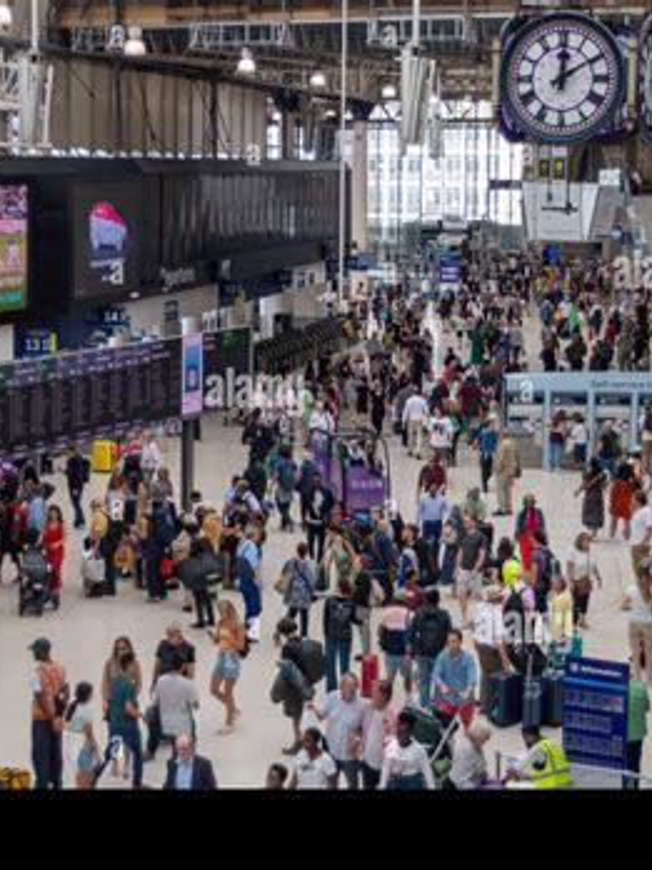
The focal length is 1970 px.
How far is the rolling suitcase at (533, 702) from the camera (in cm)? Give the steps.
Endpoints: (530, 672), (527, 725)
Actual size ~ 40.1 cm
Size in pixels = sqrt((530 - 527)**2 + (725 - 672)**2) = 53 px
Distance from the camera = focal length * actual size / size in pixels = 1970 * 40.1 / 53 = 1490.5 cm
